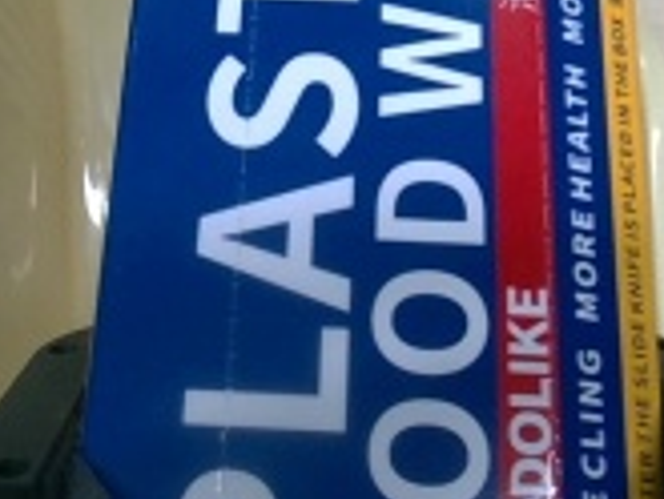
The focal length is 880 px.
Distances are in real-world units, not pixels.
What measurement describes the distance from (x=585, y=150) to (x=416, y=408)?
0.03 meters

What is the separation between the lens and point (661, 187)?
0.20 meters

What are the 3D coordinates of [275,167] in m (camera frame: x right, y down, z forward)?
(-0.006, -0.008, 0.090)

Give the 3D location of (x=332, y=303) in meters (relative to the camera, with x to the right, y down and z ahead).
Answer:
(0.000, 0.005, 0.085)

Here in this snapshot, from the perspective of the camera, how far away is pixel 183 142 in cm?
9.0

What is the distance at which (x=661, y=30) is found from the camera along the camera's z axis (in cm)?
38.3

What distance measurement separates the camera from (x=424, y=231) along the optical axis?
8.8 centimetres

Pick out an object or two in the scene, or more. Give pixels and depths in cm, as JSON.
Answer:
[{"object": "box", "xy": [360, 348], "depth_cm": 8.3}]

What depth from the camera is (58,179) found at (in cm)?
31.3

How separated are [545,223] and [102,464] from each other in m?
0.05

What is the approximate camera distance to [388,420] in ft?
0.27

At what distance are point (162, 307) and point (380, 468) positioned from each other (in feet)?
0.08

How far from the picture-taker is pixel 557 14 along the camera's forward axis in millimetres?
97

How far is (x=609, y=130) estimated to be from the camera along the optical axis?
0.09 m
